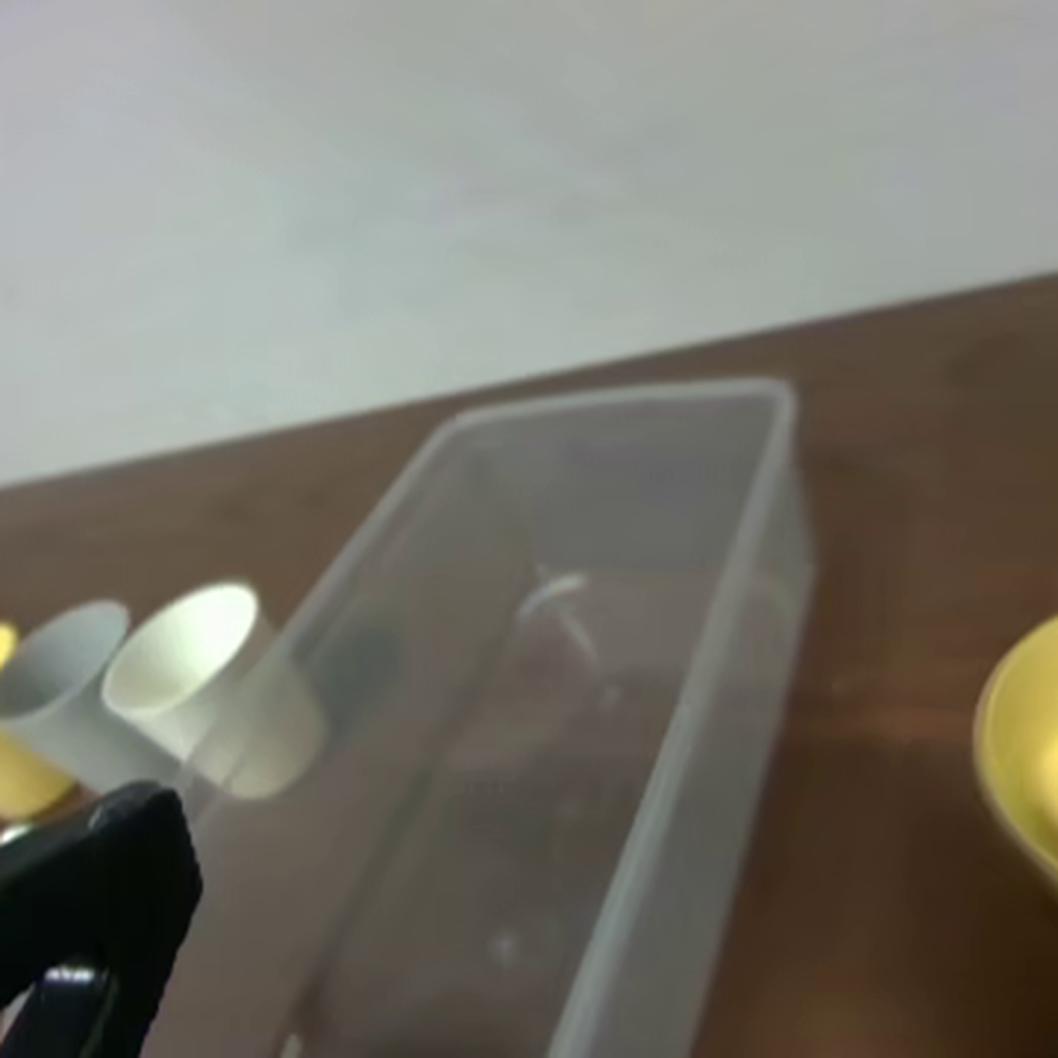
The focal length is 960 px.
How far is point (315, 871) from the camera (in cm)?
38.0
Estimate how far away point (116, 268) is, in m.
0.71
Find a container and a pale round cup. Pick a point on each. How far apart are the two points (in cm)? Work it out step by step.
Container: pixel (471, 894), depth ≈ 37.3 cm
Pale round cup: pixel (98, 759), depth ≈ 44.6 cm
Difference across the image ≈ 19.2 cm
Depth difference = 44.6 − 37.3 = 7.3 cm
Distance = √(difference across the image² + depth difference²) = √(19.2² + 7.3²) = 20.5 cm
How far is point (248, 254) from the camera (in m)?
0.68
